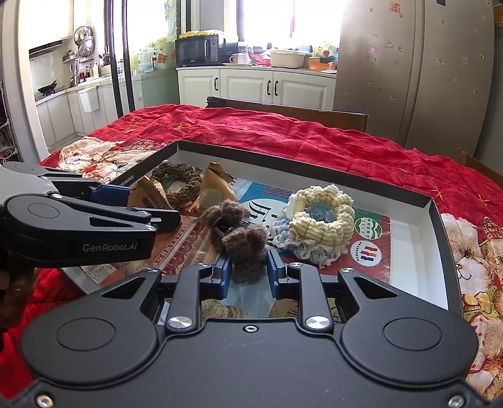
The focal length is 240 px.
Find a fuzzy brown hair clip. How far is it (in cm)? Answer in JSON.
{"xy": [241, 238], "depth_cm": 13.3}
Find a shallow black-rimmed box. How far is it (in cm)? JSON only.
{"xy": [423, 269], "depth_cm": 16.0}
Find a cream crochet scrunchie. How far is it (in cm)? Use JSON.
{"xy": [320, 241], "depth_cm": 16.2}
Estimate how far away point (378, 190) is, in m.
0.218
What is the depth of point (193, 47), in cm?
163.8
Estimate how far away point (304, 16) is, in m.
1.511
